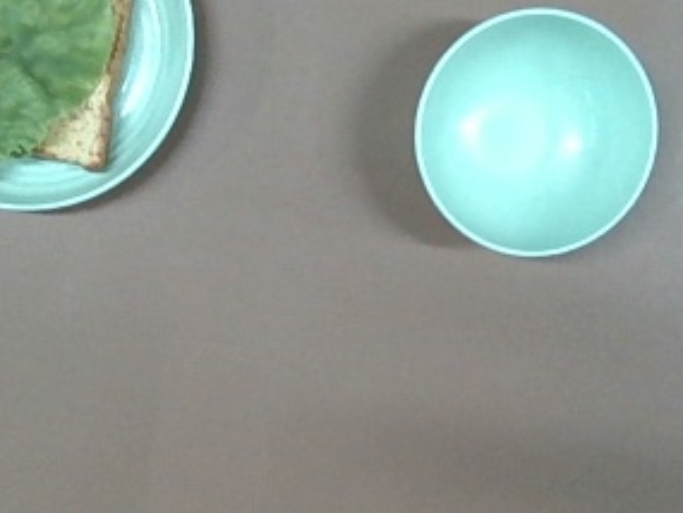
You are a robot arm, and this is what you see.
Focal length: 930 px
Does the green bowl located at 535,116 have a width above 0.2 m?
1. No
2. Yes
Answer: 1
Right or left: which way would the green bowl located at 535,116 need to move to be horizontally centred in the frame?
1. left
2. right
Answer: 1
